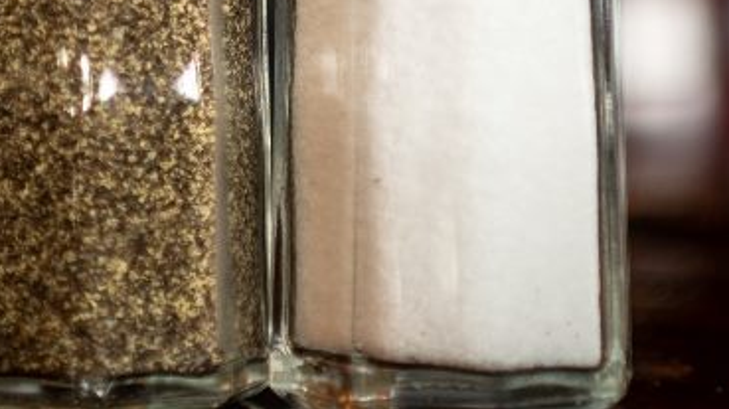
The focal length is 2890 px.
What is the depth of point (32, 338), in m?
0.34
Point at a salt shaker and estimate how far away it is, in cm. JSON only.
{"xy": [449, 14], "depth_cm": 34.0}
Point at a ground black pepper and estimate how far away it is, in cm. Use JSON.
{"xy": [115, 111], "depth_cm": 34.0}
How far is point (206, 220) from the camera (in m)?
0.34
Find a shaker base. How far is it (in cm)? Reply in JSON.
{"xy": [441, 392], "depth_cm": 33.4}
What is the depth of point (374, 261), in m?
0.34
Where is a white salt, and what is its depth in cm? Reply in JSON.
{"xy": [449, 119], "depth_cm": 33.8}
